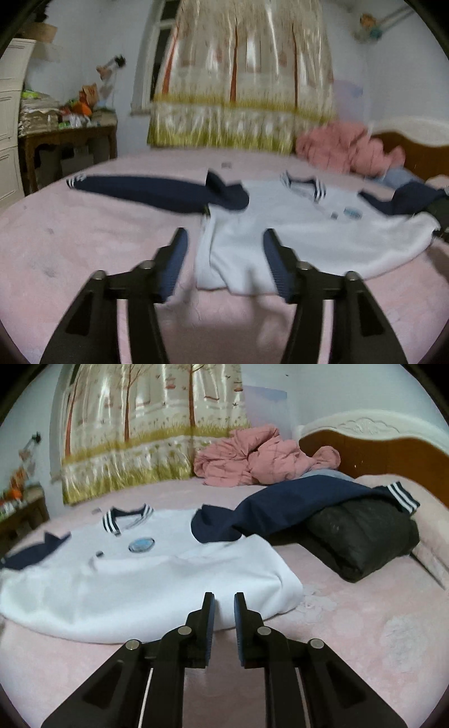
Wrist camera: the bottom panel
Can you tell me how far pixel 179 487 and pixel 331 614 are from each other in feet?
2.850

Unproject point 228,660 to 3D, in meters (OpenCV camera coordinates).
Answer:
(0.003, 0.090, 0.125)

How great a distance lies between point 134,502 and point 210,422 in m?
0.808

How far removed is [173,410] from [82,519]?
87.8 cm

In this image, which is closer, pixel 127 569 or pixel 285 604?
pixel 285 604

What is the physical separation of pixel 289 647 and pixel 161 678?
59mm

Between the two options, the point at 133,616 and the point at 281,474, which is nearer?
the point at 133,616

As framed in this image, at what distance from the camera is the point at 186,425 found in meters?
0.905

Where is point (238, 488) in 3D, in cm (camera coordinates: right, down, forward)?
(6.7, -29.5, 75.2)

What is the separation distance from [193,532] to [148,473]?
1.007 m

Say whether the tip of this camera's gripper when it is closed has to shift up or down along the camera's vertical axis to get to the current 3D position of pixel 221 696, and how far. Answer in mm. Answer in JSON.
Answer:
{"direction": "down", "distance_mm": 70}

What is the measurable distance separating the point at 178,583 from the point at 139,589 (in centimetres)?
4.3

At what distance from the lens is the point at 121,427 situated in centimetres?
83.7

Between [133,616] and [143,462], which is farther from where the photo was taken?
[143,462]

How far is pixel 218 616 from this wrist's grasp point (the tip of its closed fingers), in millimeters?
19

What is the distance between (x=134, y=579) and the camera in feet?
0.581

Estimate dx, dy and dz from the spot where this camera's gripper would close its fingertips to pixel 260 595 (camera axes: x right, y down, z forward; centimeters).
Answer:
(3.0, -0.2, 1.0)

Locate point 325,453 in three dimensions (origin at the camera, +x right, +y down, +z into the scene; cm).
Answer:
(53.5, -52.9, 68.4)

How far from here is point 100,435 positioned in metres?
0.780

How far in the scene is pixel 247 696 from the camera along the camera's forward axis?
0.095 m

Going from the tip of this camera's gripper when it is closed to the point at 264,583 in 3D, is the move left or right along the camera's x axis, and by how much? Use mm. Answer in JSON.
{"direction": "right", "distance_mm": 33}

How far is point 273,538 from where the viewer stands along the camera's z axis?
31.7cm

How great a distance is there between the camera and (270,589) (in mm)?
140

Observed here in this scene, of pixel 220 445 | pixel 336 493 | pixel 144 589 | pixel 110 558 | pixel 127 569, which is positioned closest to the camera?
pixel 144 589

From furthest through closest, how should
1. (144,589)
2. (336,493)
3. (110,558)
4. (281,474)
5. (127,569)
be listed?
(281,474) > (110,558) > (336,493) > (127,569) > (144,589)

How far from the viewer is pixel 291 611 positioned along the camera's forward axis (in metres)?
0.166

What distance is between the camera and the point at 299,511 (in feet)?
0.812
